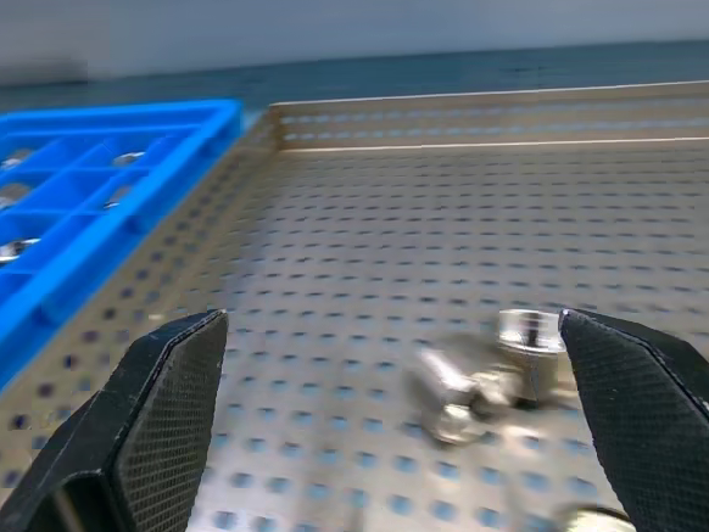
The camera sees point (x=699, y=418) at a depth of 6.4 centimeters.
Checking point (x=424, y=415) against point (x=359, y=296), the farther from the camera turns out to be point (x=359, y=296).
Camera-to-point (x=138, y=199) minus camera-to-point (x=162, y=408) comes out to 18.1 centimeters.
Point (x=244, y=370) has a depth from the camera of 21.8 centimeters.
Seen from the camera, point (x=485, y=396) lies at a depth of 18.9 centimeters.
